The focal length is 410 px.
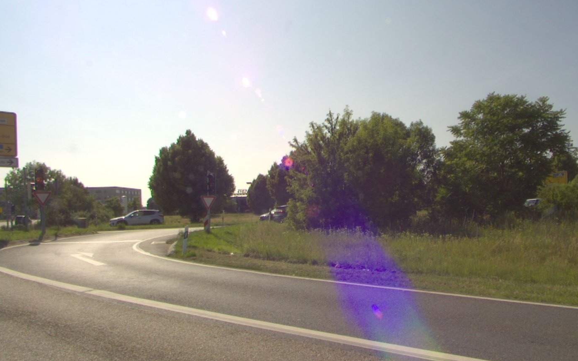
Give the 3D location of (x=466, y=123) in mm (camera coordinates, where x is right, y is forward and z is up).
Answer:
(13537, 30454, 4226)

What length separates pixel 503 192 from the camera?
1065 inches

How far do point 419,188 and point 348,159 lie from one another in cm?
784

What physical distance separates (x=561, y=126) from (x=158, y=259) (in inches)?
1168

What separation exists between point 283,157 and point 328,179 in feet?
107

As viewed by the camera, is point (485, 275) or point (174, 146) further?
point (174, 146)

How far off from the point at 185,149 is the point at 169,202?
6211 mm

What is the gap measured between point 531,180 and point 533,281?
73.7ft

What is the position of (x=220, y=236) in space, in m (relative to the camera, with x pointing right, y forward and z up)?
(-3.55, 21.89, -2.85)

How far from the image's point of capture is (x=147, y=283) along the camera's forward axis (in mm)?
8960

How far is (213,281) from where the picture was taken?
9.08 meters

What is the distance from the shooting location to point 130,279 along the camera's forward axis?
31.2 ft

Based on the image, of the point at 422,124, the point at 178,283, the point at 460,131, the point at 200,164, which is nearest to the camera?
the point at 178,283

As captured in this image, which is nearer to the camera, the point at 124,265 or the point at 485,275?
the point at 485,275

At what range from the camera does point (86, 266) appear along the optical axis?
1192 centimetres

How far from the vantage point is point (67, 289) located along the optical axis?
843cm

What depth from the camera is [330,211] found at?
22295mm

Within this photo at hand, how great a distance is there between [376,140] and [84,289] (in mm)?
17266

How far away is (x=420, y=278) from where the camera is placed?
8.99 metres

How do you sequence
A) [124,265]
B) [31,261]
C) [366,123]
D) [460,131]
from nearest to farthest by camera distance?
[124,265] < [31,261] < [366,123] < [460,131]

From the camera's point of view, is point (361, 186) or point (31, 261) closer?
point (31, 261)

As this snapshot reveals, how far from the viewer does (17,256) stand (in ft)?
48.0

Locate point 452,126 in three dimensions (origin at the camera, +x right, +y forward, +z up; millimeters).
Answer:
(13368, 32716, 4238)
